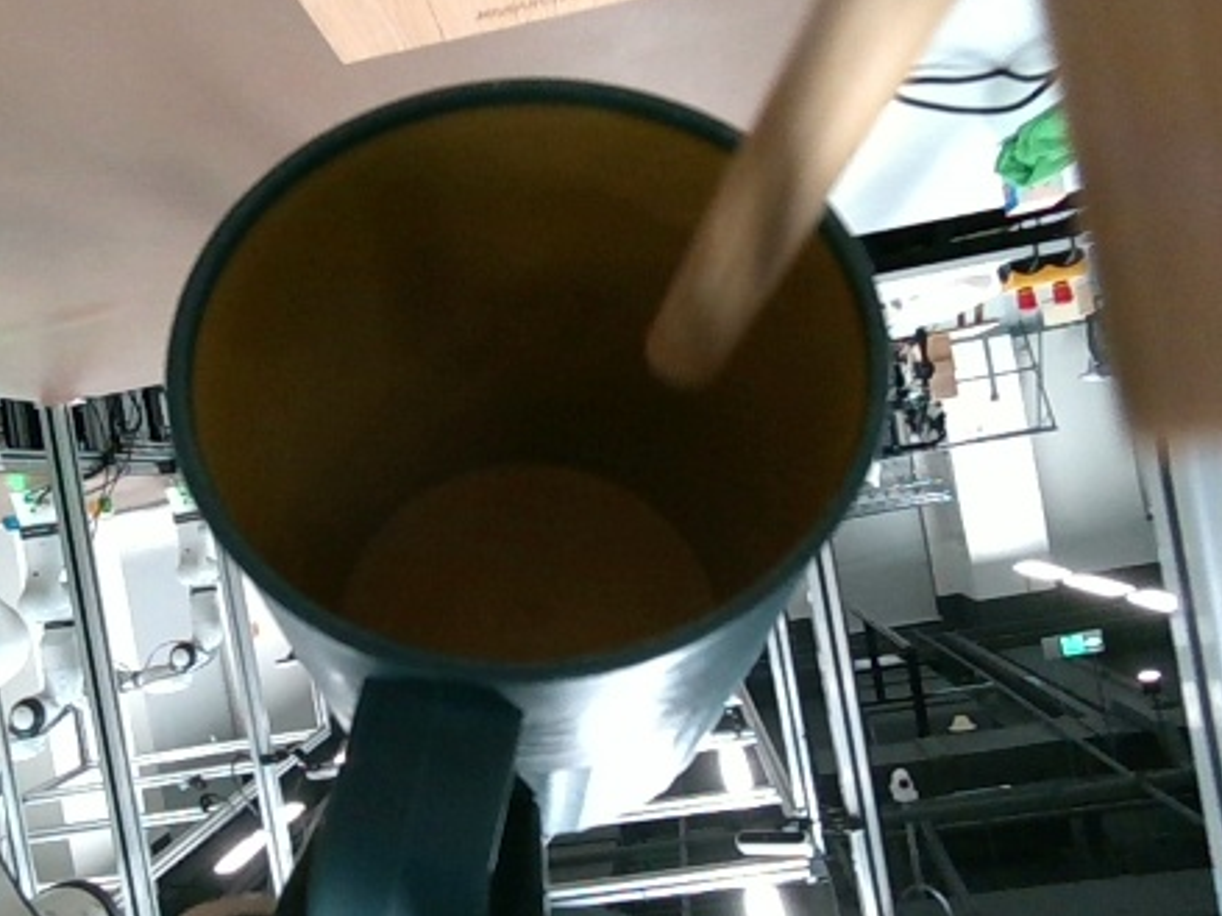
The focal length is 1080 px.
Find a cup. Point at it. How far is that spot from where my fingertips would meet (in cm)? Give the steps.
Where the fingertips would meet: pixel (428, 895), depth ≈ 16.4 cm
Cup: pixel (530, 435), depth ≈ 19.9 cm
Ahead = object depth - fingertip depth = 19.9 - 16.4 = 3.5 cm
Right of the fingertips ≈ 1.7 cm
Down from the fingertips ≈ -7.2 cm
Straight-line distance = √(ahead² + right² + down²) = √(3.5² + 1.7² + (-7.2)²) = 8.2 cm
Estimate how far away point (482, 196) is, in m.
0.152
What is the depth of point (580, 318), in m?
0.172
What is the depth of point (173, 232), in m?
0.947
